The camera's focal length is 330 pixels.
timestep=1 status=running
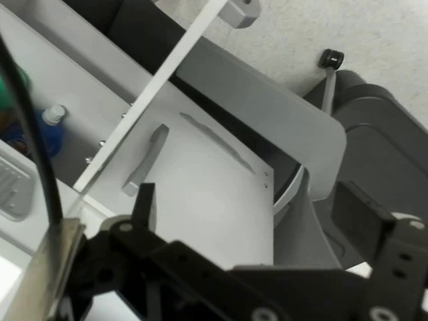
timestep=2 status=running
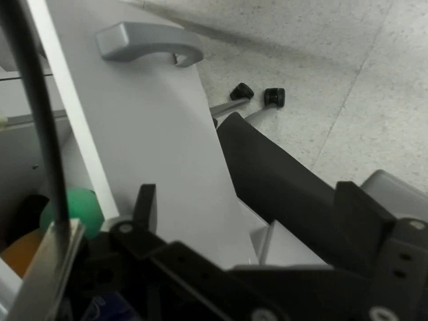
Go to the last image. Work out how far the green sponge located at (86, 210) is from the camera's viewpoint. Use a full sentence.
The distance between the lens and the green sponge located at (86, 210) is 0.325 metres.
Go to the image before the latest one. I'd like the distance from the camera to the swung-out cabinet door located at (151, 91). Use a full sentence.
The depth of the swung-out cabinet door located at (151, 91) is 0.251 metres.
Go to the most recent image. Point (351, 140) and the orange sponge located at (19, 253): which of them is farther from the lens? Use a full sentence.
Ranking point (351, 140) and the orange sponge located at (19, 253) by depth, the farther comes out as point (351, 140).
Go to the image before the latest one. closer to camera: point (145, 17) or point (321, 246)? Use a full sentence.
In the comparison between point (145, 17) and point (321, 246), the closer to the camera is point (321, 246).
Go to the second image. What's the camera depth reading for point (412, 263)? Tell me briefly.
The photo places point (412, 263) at a depth of 0.089 metres.
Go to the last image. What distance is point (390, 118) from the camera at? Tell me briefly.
From the lens, point (390, 118) is about 0.833 metres away.
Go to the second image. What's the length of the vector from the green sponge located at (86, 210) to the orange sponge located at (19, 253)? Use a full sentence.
The orange sponge located at (19, 253) lies at a distance from the green sponge located at (86, 210) of about 0.087 metres.
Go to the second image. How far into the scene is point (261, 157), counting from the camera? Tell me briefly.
The distance from the camera to point (261, 157) is 0.453 metres.
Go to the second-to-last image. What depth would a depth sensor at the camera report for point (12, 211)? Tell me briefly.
Along the camera's viewing axis, point (12, 211) is 0.241 metres out.
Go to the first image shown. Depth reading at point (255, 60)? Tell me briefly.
The distance between the lens and point (255, 60) is 1.017 metres.
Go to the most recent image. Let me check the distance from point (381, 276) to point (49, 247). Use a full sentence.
The actual distance between point (381, 276) and point (49, 247) is close to 0.093 metres.
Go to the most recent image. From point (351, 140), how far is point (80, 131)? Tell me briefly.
Point (351, 140) and point (80, 131) sit about 0.835 metres from each other.
